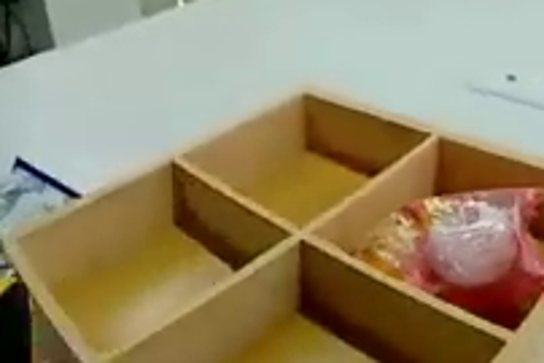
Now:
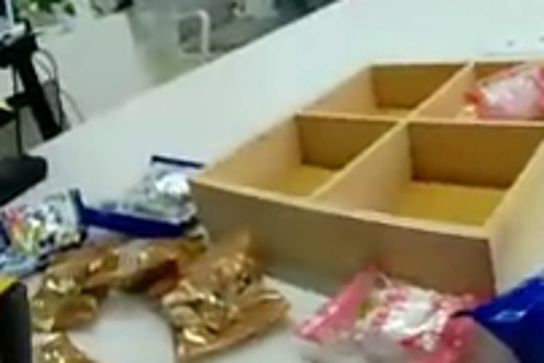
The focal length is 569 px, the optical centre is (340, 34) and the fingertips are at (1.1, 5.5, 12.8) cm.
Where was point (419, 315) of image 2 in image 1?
out of view
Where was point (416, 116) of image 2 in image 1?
[318, 233]
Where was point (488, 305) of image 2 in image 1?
out of view
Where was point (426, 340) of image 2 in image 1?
out of view
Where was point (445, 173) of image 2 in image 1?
[348, 319]
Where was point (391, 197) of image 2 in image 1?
[251, 340]
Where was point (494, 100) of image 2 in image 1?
[443, 246]
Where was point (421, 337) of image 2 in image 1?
out of view
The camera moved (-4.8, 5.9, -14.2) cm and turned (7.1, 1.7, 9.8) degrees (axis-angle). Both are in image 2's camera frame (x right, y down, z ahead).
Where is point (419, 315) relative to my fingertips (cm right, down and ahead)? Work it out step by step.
In image 1: out of view, so can't triangulate
Depth ≈ 21.0 cm
Right of the camera ≈ 3.2 cm
Down from the camera ≈ 11.5 cm
From the fingertips = (right, down, depth) - fingertips = (3.2, 11.5, 21.0) - (1.1, 5.5, 12.8) = (2.1, 6.0, 8.2) cm
Between the fingers? no
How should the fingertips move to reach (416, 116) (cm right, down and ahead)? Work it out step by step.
In image 1: (318, 233)
Lens distortion: small
Without the rotation = (318, 233) rotated by (-7.1, -1.7, -9.8) degrees = (342, 318)
Shift in y = 318 - 116 = 202 px
Pixels from centre = 318 - 34 = 284 px
Depth = (focal length · move down - pixels from centre · move ahead) / shift = (569 · 5.9 - 284 · (-14.2)) / 202 = (3357.1 - (-4032.8)) / 202 = 7389.9 / 202 = 36.6 cm
Right of the camera = (x - centre x) · depth / focal length = (416 - 340) · 36.6 / 569 = 4.9 cm
Down from the camera = (y - centre y) · depth / focal length = (116 - 34) · 36.6 / 569 = 5.3 cm
From the fingertips = (right, down, depth) - fingertips = (4.9, 5.3, 36.6) - (1.1, 5.5, 12.8) = (3.8, -0.2, 23.8) cm
Between the fingers? no
